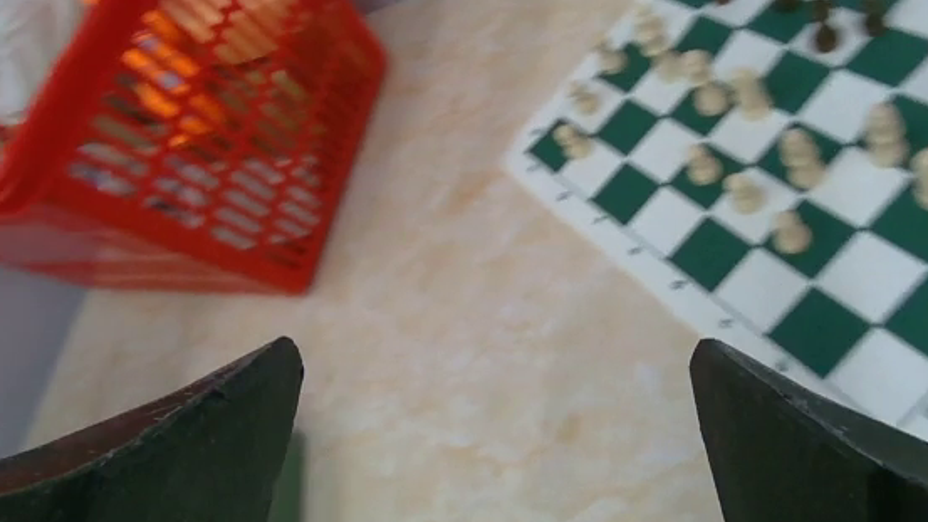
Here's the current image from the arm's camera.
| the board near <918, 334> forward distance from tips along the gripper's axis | 8.6 centimetres. |
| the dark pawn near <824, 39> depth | 38.3 centimetres. |
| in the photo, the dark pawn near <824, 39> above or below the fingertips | Above. |
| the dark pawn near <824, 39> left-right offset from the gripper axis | Right: 18.7 centimetres. |
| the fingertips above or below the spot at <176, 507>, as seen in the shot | Above. |
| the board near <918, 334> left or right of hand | Right. |
